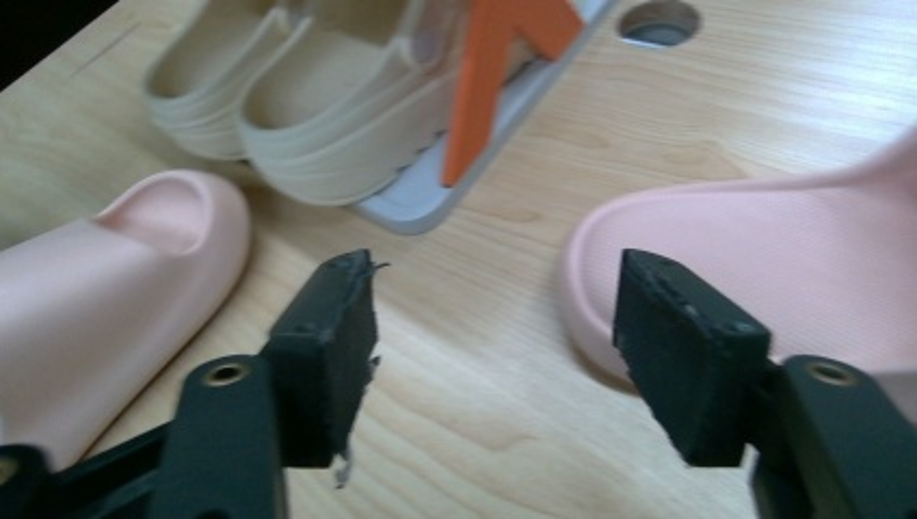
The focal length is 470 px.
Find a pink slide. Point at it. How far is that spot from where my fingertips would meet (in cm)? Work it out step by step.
Where the fingertips would meet: pixel (494, 295), depth ~ 11.2 cm
Pink slide: pixel (120, 282), depth ~ 22.1 cm
Ahead = object depth - fingertip depth = 22.1 - 11.2 = 10.9 cm
Right of the fingertips ~ -16.8 cm
Down from the fingertips ~ 0.2 cm
Distance = sqrt(ahead**2 + right**2 + down**2) = sqrt(10.9**2 + (-16.8)**2 + 0.2**2) = 20.0 cm
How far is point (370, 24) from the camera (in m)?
0.275
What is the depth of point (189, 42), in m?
0.293
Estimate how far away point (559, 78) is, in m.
0.288
